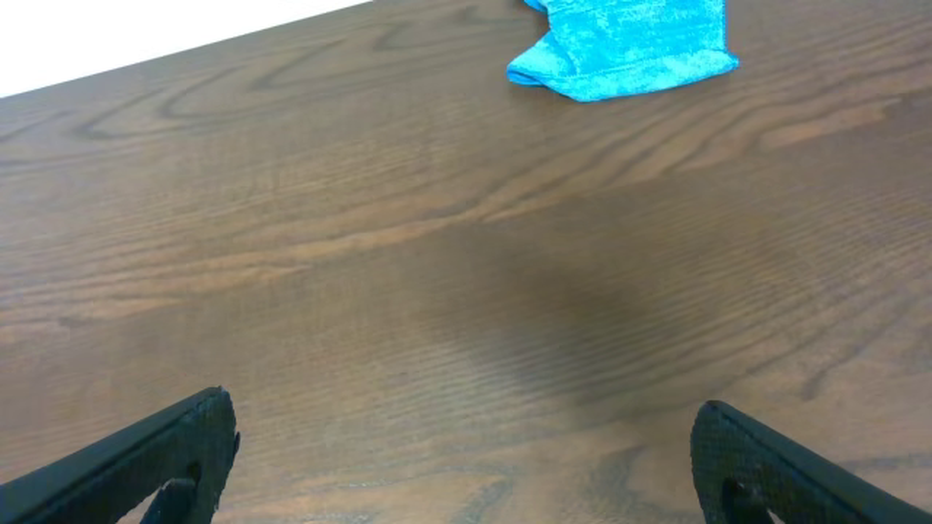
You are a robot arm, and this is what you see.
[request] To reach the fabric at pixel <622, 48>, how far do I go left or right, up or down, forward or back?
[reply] 0.14 meters right / 0.07 meters up / 0.39 meters forward
